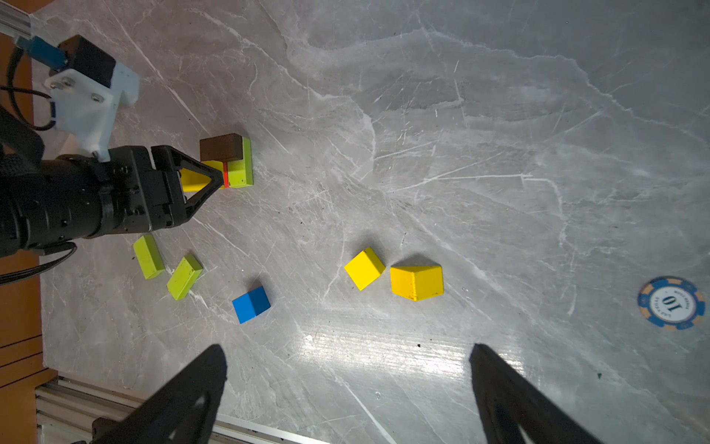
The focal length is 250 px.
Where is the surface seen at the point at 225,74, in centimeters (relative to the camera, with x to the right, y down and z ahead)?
(-17.5, -19.1, 36.0)

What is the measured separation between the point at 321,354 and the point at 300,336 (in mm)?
34

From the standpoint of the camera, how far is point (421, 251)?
0.273 meters

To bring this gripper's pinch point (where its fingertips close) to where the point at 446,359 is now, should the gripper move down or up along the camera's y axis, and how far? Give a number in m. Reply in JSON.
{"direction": "down", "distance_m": 0.094}

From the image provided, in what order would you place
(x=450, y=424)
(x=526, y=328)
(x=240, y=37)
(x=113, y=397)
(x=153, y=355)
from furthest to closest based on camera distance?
(x=113, y=397), (x=153, y=355), (x=240, y=37), (x=450, y=424), (x=526, y=328)

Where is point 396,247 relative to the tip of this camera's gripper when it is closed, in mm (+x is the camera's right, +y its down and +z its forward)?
(56, -16, 188)

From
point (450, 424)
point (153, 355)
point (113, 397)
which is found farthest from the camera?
point (113, 397)

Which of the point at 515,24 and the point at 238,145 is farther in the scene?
the point at 238,145

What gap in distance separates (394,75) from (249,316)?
0.322 metres

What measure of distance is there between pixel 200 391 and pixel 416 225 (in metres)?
0.234

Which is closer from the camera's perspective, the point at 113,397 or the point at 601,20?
the point at 601,20

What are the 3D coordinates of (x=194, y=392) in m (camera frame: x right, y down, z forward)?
(-0.047, 0.051, 0.076)

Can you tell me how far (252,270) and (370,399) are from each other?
0.214 m

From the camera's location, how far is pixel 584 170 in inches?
8.91

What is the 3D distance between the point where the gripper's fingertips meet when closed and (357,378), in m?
0.244

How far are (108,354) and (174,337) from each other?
177 mm

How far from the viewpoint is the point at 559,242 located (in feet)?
0.764

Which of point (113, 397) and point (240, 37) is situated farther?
point (113, 397)

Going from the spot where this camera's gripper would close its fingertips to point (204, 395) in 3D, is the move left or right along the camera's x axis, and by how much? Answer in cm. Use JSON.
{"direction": "left", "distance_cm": 4.6}

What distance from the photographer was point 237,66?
352mm

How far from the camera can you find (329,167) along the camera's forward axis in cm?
30.8

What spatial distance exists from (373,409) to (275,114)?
1.197 ft

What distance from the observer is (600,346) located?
0.224 meters

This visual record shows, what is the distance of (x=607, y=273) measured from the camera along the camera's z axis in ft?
0.727

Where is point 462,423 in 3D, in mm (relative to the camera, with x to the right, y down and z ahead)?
(121, 205, 261)

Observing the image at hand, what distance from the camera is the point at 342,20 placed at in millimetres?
301

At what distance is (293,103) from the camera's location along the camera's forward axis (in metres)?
0.324
